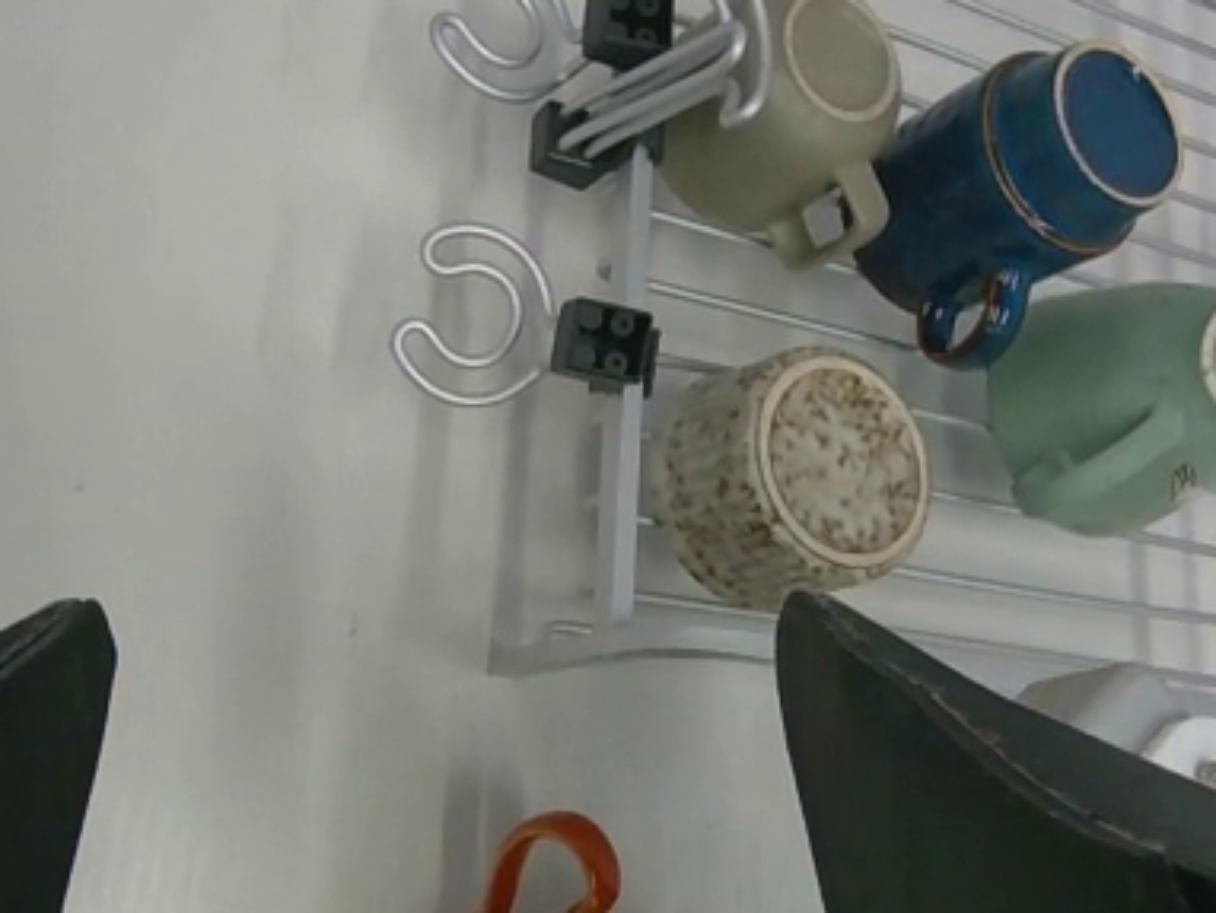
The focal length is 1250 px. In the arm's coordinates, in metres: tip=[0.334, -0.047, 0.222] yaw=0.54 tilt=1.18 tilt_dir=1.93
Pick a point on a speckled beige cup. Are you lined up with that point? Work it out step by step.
Speckled beige cup: pixel (797, 475)
Spot straight below the gripper: (141, 733)
Offset right in the image ≈ 0.152 m
Offset up in the image ≈ 0.065 m
Image right, in the arm's axes = (cos(yaw), sin(yaw)) = (cos(0.54), sin(0.54)) = (0.858, 0.514)
Image up, in the arm's axes = (-sin(yaw), cos(yaw)) = (-0.514, 0.858)
Move = offset right · image right + offset up · image up = 0.152 · (0.858, 0.514) + 0.065 · (-0.514, 0.858) = (0.097, 0.134) m
New position = tip + move = (0.334, -0.047) + (0.097, 0.134) = (0.431, 0.087) m
Distance to move = √(0.097² + 0.134²) = 0.165 m
Lined up (within 0.02 m)? 0.165 ≥ 0.02, so no
